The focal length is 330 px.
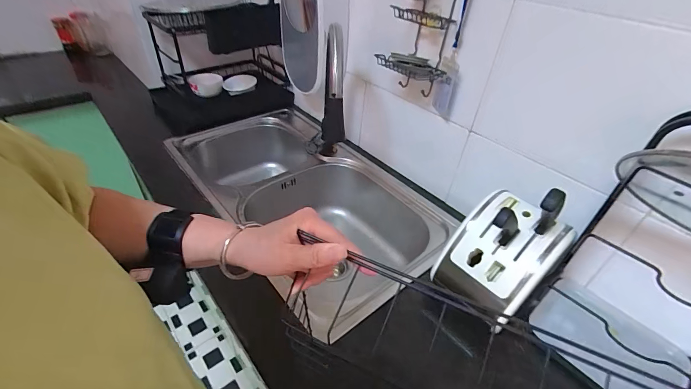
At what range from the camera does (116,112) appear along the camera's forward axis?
66.13 inches

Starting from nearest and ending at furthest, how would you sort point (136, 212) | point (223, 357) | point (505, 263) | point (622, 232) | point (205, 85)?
point (136, 212), point (505, 263), point (622, 232), point (205, 85), point (223, 357)

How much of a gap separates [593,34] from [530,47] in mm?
93

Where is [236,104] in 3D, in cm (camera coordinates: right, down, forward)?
(-36.2, -29.8, 110.2)

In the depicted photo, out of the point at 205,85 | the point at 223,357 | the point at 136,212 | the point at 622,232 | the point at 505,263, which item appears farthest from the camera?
the point at 223,357

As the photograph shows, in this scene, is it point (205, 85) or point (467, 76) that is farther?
point (205, 85)

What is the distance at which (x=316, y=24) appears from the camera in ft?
3.23

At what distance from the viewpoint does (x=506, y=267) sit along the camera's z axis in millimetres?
524

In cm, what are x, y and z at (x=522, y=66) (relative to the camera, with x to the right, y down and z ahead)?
(33.9, -24.5, 63.7)

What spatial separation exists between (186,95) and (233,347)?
36.12 inches

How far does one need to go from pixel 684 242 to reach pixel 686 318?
0.14m

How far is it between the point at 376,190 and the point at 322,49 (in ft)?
1.46

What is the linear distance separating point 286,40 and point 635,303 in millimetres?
1136

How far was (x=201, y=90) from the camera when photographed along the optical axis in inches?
42.69

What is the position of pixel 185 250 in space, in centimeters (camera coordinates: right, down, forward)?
(-15.8, 5.5, 33.0)

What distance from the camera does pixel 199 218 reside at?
1.134 ft

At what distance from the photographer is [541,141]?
2.451ft

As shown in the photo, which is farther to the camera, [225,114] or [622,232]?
[225,114]

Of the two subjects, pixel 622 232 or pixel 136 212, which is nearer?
pixel 136 212

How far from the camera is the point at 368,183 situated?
36.42 inches

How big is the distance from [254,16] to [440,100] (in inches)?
23.89

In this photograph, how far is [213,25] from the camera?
88.0 cm

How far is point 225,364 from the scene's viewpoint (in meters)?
1.20
